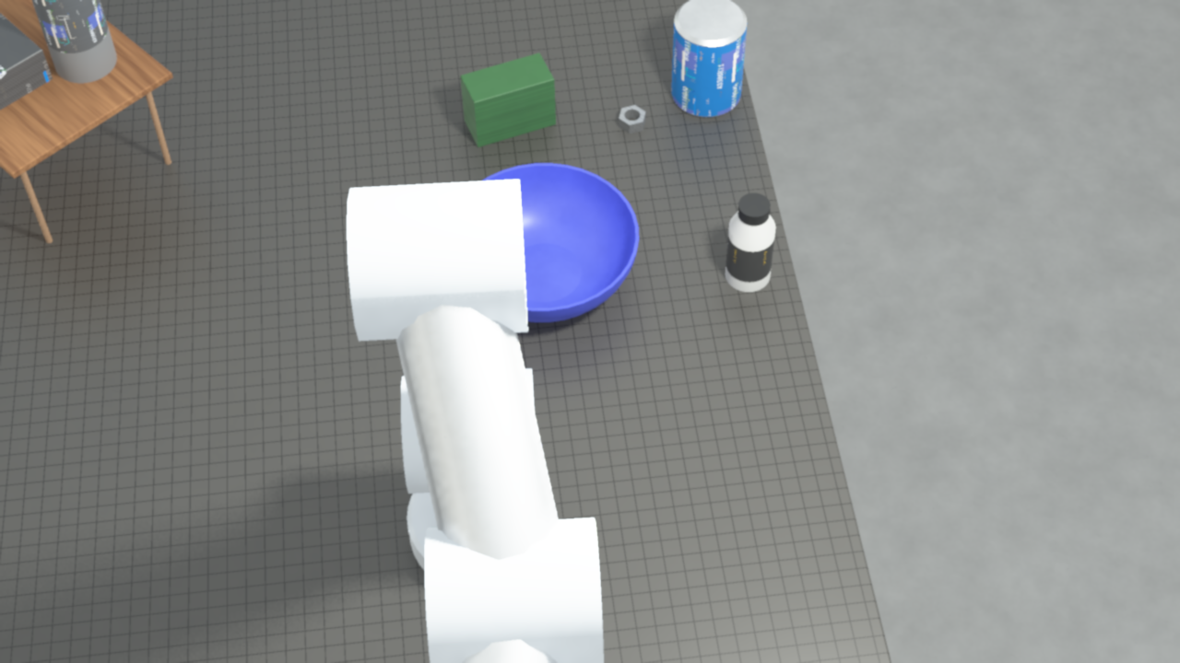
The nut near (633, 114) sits 1.88 m from the camera.
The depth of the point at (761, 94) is 2.77 m.
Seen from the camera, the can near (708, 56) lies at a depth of 1.81 m.
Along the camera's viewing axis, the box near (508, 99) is 1.82 m out.
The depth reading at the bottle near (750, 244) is 1.68 m.
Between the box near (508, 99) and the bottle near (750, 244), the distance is 0.31 m.
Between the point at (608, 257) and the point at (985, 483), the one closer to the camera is the point at (608, 257).
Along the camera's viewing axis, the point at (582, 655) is 1.08 m out.
